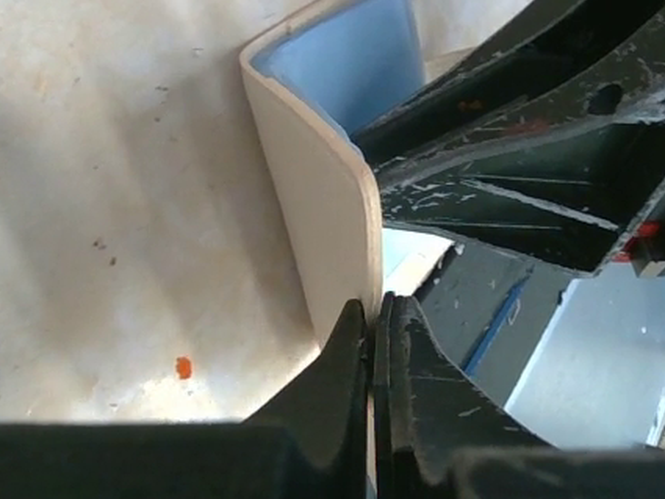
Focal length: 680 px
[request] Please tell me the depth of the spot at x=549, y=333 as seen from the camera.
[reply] 0.409 m
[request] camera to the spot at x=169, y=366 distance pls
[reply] 0.183 m
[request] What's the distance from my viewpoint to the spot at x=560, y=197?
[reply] 0.187 m
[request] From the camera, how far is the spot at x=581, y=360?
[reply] 0.477 m
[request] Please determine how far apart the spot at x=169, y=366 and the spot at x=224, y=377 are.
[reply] 0.021 m
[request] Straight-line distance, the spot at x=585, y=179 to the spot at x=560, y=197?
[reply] 0.009 m
